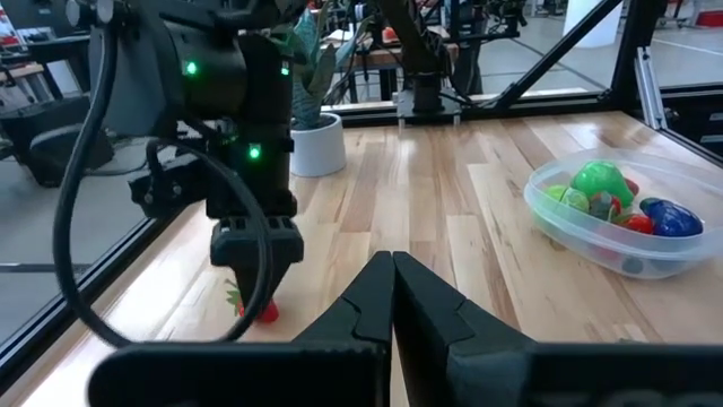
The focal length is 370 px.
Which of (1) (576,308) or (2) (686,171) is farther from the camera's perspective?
(2) (686,171)

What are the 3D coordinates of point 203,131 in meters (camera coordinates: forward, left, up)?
(0.232, 0.102, 0.048)

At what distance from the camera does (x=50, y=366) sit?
0.30 meters

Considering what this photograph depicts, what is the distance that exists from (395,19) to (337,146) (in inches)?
9.66

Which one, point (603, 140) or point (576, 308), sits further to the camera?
point (603, 140)

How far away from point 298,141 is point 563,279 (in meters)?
0.39

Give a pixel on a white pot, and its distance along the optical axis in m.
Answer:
(316, 143), 0.550 m

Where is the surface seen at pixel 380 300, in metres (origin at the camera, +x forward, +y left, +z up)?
(0.073, -0.003, -0.018)

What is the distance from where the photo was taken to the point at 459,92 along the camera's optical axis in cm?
71.6

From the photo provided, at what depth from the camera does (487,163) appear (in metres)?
0.54

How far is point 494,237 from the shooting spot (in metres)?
0.38

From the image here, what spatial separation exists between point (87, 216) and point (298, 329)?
293.8cm

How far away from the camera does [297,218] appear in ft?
1.49

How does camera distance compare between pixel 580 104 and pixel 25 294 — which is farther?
pixel 25 294

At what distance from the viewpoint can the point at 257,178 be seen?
24.8 centimetres

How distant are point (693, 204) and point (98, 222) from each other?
300.4 centimetres

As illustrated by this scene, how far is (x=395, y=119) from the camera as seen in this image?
755 mm

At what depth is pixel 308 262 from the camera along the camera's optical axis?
37.7 centimetres
